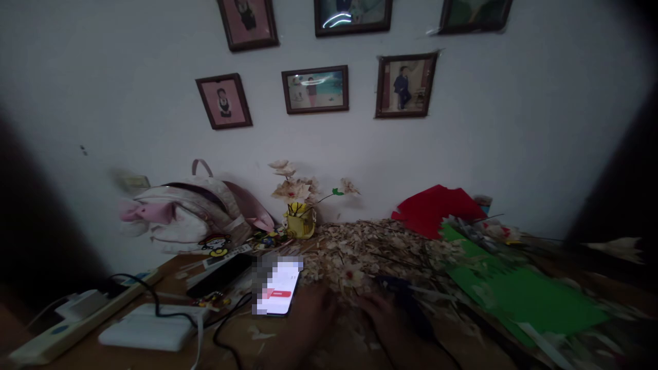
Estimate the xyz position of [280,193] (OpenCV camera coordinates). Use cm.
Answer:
(-10.4, 2.9, 34.5)

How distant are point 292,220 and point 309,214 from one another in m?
0.07

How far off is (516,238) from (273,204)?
73.8 centimetres

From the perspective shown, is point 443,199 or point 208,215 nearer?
point 208,215

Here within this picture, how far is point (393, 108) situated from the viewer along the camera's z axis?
0.49 m

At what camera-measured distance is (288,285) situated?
0.38 meters

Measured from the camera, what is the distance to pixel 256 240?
1.826 ft

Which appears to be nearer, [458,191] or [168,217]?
[168,217]

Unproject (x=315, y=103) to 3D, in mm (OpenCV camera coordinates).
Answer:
(-43, -339, 514)

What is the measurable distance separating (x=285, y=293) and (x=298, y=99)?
706 mm

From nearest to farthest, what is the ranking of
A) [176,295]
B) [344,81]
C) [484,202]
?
[176,295]
[344,81]
[484,202]

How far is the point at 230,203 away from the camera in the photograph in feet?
1.74

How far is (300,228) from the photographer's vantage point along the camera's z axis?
0.56 m

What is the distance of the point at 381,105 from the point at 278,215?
0.65 meters

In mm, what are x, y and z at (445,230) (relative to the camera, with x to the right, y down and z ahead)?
(397, 215, 549)

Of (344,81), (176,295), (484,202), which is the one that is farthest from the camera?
(484,202)

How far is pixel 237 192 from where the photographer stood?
64.2cm

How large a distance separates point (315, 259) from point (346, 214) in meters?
0.25

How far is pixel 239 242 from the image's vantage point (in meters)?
0.54

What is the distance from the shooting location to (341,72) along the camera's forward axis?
0.47 metres

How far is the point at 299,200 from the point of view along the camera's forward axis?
13.33 inches

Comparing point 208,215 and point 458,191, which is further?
point 458,191

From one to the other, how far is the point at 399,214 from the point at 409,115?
44.2 centimetres
